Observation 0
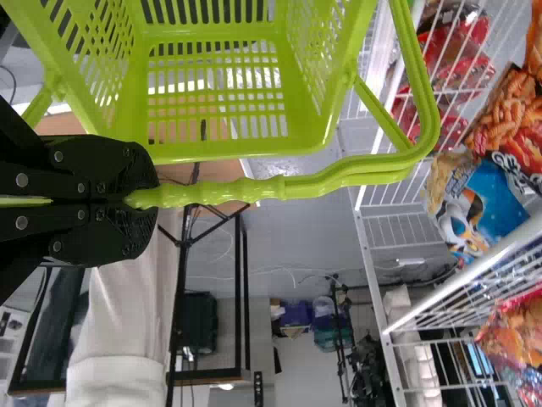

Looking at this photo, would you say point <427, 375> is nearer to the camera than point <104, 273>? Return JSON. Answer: {"answer": false}
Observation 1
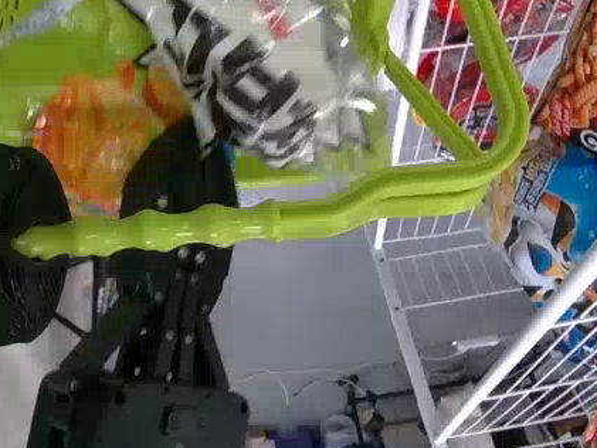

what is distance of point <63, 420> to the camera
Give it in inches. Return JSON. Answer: {"answer_in": 8.5}
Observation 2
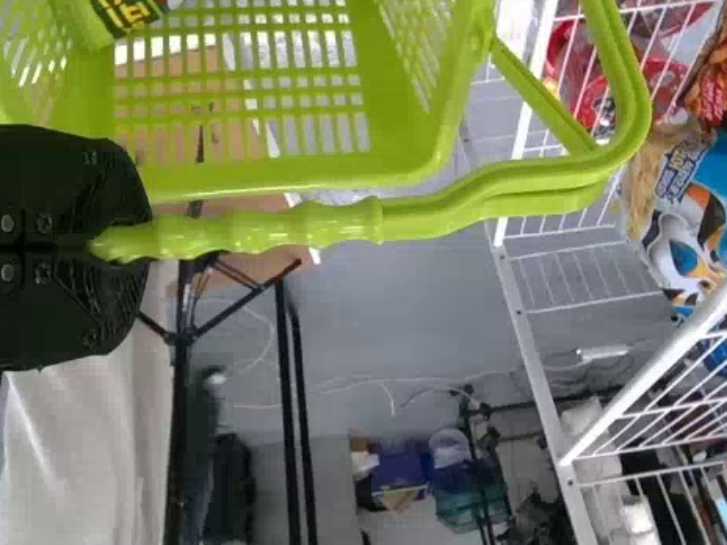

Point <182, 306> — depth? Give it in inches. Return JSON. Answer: {"answer_in": 54.4}
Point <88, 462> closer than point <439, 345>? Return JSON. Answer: {"answer": true}
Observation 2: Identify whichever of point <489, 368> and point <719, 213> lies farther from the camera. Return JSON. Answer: {"answer": "point <489, 368>"}
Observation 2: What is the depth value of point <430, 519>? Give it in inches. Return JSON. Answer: {"answer_in": 164.2}
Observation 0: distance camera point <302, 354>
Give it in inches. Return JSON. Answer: {"answer_in": 161.5}
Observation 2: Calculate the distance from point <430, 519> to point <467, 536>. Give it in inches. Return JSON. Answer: {"answer_in": 10.5}
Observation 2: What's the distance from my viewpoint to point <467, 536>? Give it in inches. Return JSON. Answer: {"answer_in": 159.5}
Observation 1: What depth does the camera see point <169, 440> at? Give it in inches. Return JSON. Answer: {"answer_in": 8.7}
